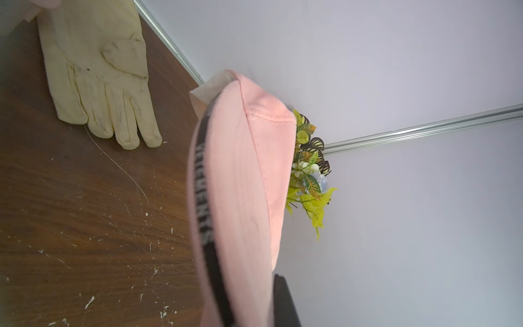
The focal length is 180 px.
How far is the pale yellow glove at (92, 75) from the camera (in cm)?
25.9
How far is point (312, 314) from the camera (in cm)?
54.8
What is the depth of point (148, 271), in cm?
29.8
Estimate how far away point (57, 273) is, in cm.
20.5
